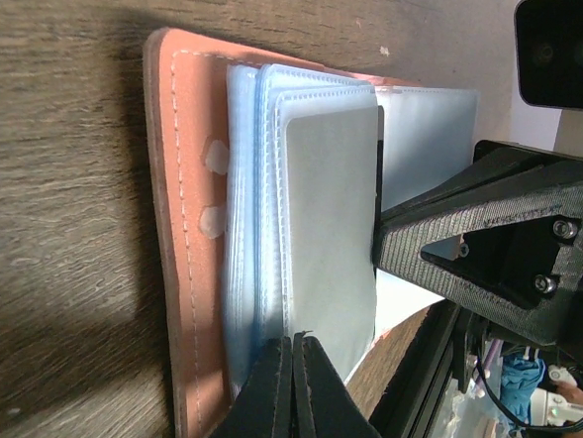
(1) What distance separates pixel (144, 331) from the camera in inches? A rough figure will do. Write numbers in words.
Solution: three inches
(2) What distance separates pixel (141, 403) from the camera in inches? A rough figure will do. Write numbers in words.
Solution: three inches
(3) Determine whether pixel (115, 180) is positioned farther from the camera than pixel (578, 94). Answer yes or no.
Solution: no
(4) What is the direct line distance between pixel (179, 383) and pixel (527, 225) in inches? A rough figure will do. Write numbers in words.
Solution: five inches
